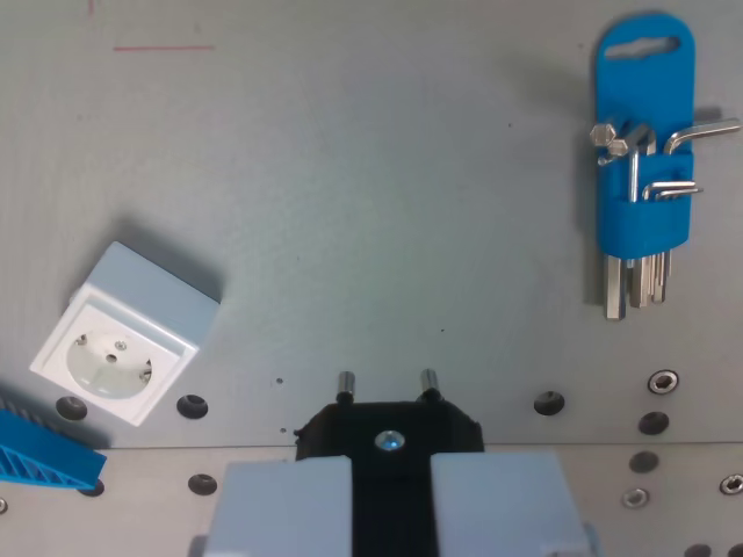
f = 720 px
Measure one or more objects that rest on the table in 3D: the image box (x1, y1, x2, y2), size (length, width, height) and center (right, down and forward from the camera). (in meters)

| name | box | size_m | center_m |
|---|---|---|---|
| white power socket | [30, 243, 219, 426] | [0.061, 0.059, 0.050] | [-0.122, 0.027, 0.363] |

